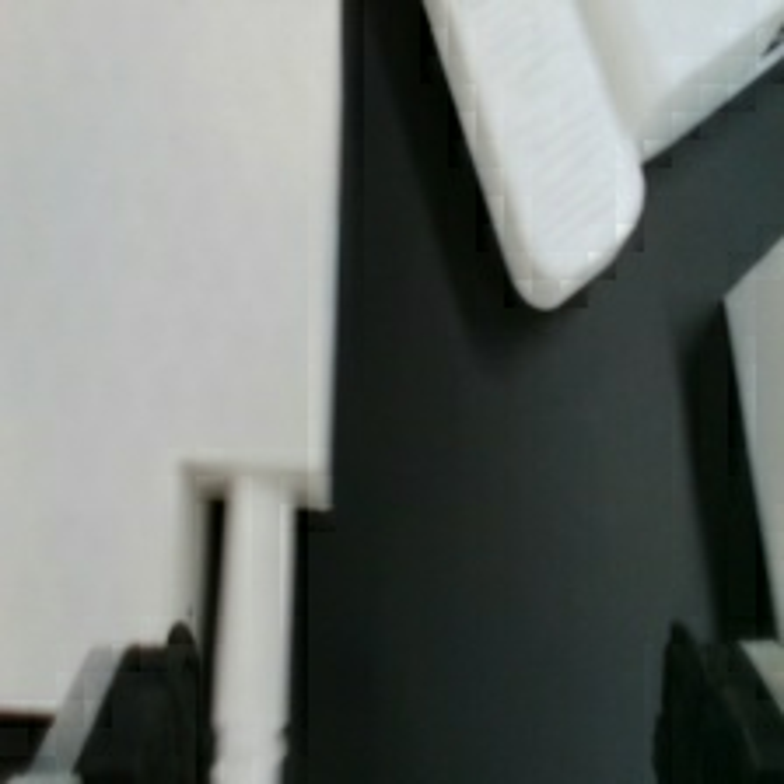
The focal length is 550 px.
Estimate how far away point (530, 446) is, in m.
0.155
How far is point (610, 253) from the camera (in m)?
0.147
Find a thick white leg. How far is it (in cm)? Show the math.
Location: (253, 628)
Edge pixels: (218, 630), (288, 633)
Apparent span = √((288 - 218)² + (633 - 630)²) = 70 px
Actual span ≈ 1.5 cm
Depth = focal length · actual span / apparent span = 550 · 1.5 / 70 = 11.8 cm
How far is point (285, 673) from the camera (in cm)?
12.5
